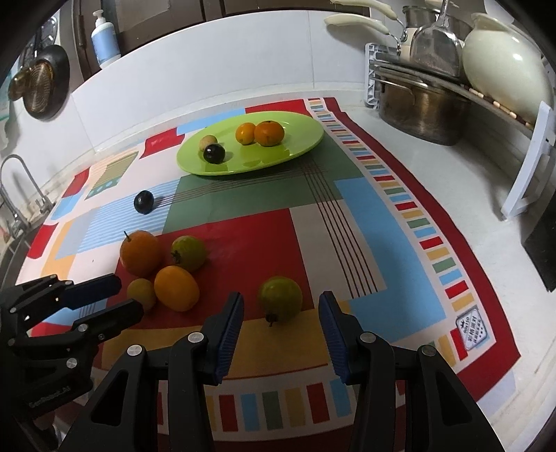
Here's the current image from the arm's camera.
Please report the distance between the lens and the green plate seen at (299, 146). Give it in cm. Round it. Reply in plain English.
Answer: Maybe 25 cm.
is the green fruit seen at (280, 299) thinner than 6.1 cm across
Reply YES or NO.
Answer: YES
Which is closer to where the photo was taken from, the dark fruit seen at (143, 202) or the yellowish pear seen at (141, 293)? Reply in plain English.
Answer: The nearer one is the yellowish pear.
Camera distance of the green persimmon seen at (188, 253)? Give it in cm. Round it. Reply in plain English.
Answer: Looks like 15 cm.
